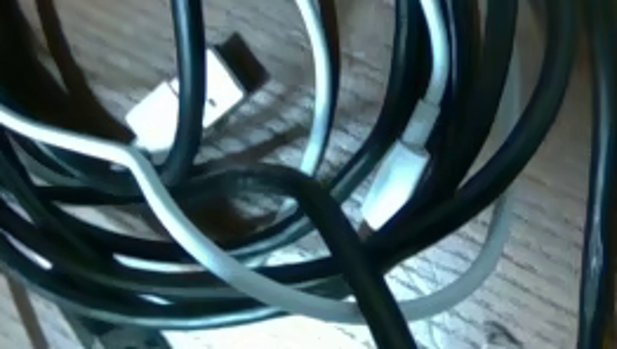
Between the spot at pixel <326, 147> and the spot at pixel <163, 12>, how far is it, in centimeters?
Around 4.4 cm, point to point.

closer one? the spot at pixel <67, 225> / the spot at pixel <10, 347>
I'd say the spot at pixel <67, 225>.

Checking: how far is the spot at pixel <326, 147> from my camera right now, in centimeters?
Close to 14.5 cm.

The spot at pixel <137, 12> — depth, in centimeters?
The camera is 15.6 cm from the spot at pixel <137, 12>.

what depth is the spot at pixel <163, 12> at
Give it in centimeters.
15.4 cm from the camera.

what is distance of the spot at pixel <594, 8> to the camera
Give it in centimeters.
Roughly 12.3 cm from the viewpoint.

What's the 3D distance the spot at pixel <90, 173> to the spot at pixel <10, 347>, in centimeters?
It's about 6.5 cm.

